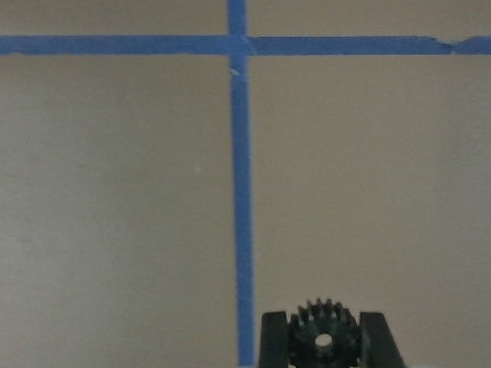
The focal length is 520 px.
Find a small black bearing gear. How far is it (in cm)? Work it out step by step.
Pixel: (323, 328)
Edges: (289, 340), (359, 340)
Size in pixels = 359 - 289 = 70 px
True size ~ 1.9 cm
Depth = focal length * true size / size in pixels = 520 * 1.9 / 70 = 14.1 cm
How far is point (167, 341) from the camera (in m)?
0.299
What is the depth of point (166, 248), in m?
0.291
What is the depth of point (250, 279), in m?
0.296
